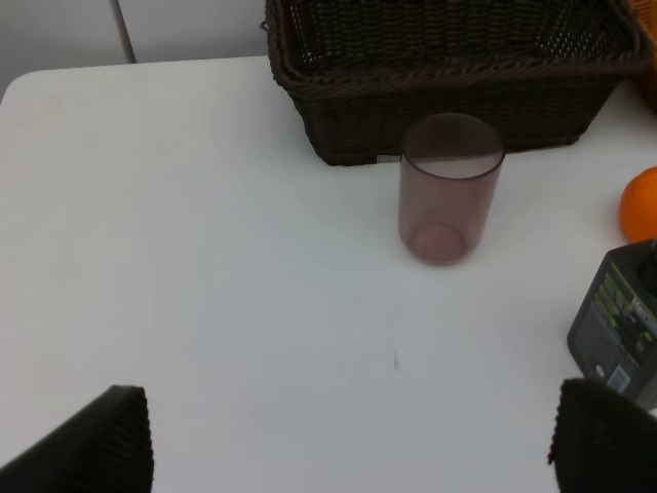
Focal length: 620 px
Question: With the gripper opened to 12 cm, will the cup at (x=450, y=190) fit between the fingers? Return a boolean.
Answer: True

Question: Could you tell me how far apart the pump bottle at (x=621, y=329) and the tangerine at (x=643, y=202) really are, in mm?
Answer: 150 mm

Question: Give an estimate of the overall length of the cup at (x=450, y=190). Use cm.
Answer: 11.3 cm

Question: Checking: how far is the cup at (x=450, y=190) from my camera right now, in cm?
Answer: 40.8 cm

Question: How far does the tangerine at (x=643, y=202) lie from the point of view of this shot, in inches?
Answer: 18.5 in

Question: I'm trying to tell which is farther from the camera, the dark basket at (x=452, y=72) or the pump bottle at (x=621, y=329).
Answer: The dark basket

